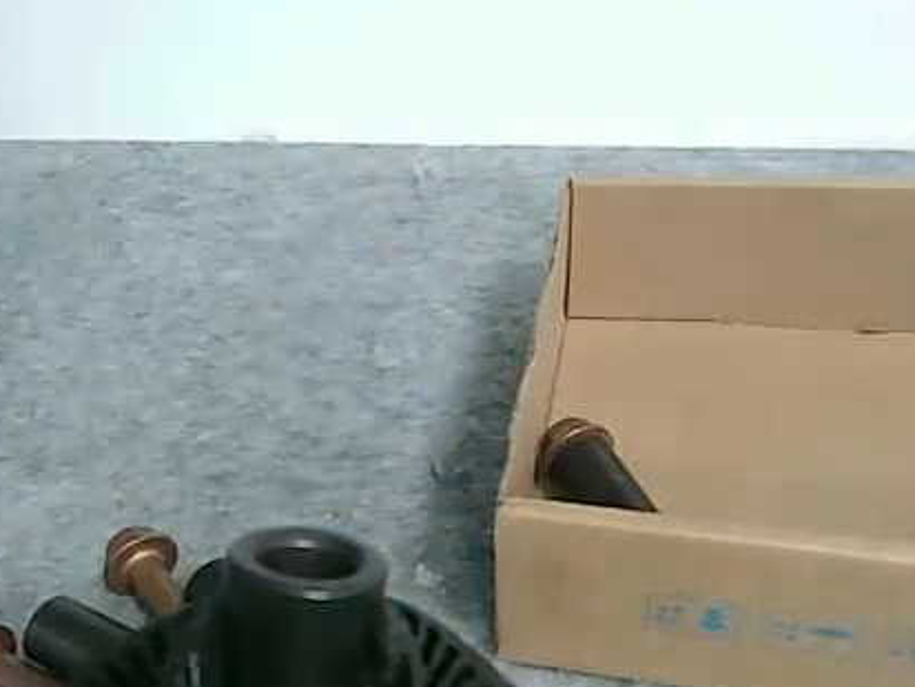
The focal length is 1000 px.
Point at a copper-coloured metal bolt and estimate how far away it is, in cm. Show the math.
Pixel: (140, 557)
Edge pixels: (105, 571), (171, 571)
Span in the image = 171 - 105 = 66 px
Physical span: about 1.7 cm
Distance from the camera = focal length * physical span / span in the image = 1000 * 1.7 / 66 = 25.8 cm
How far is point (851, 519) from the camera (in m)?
0.26
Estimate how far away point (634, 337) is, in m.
0.33
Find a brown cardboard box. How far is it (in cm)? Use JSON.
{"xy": [800, 364], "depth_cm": 30.6}
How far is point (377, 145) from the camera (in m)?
0.46
